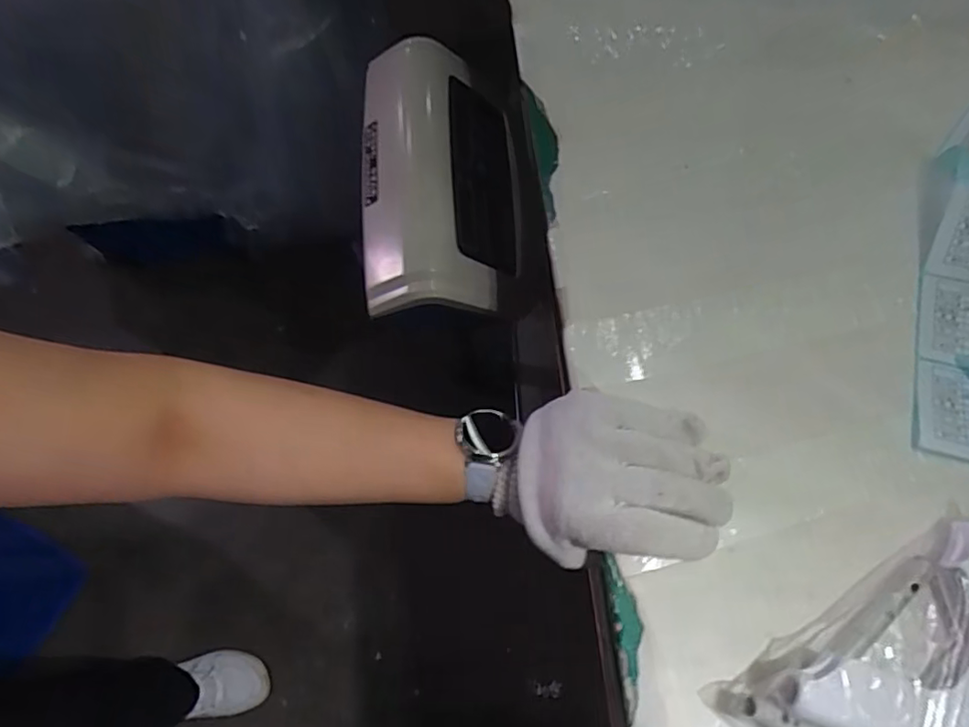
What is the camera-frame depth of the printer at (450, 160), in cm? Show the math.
Edges: (434, 39), (441, 304)
Real size across the view ≈ 24.0 cm
Size in pixels = √((441 - 434)² + (304 - 39)²) = 265 px
Focal length ≈ 600 px
Depth = focal length · real size / size in pixels = 600 · 24.0 / 265 = 54.3 cm
